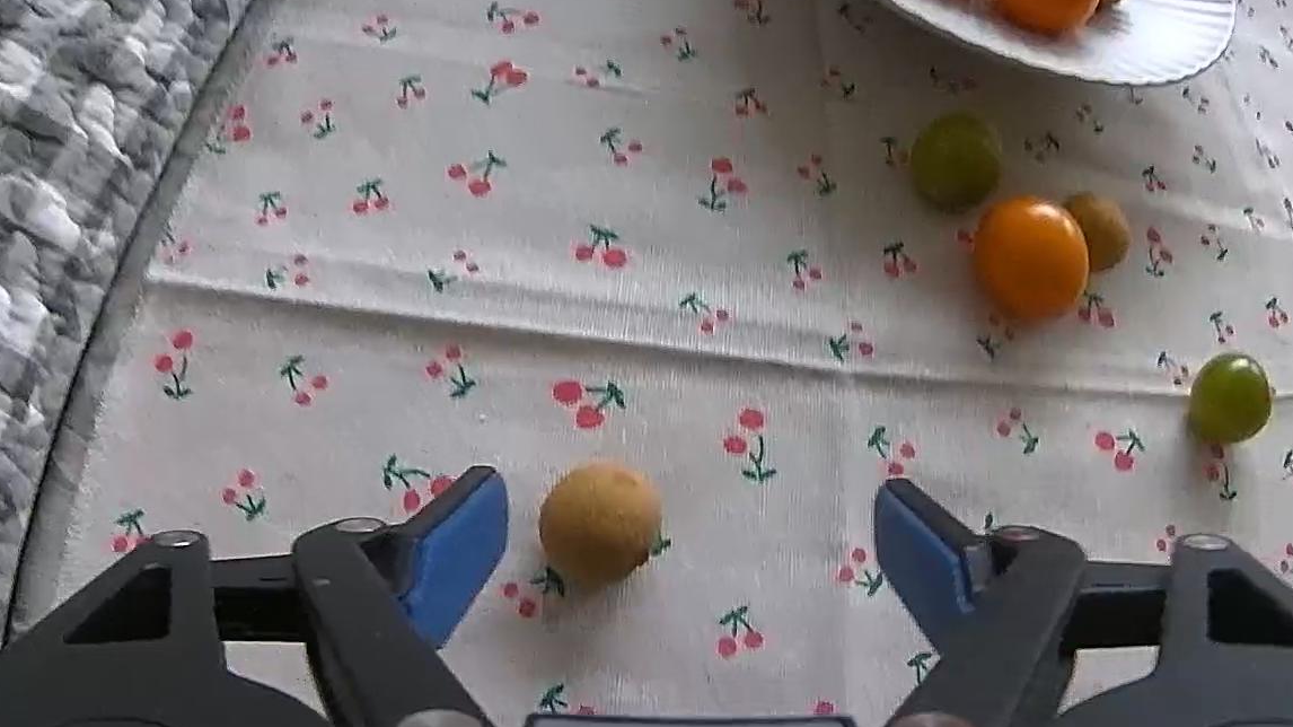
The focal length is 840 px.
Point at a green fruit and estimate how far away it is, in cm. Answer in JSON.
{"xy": [955, 161], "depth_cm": 23.6}
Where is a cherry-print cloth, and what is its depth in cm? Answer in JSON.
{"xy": [547, 182], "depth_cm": 23.3}
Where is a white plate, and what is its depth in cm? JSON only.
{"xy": [1168, 29], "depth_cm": 26.3}
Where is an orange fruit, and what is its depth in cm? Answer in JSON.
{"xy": [1030, 259], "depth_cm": 21.7}
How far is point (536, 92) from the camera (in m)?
0.25
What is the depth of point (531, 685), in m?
0.17
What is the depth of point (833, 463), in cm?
20.5
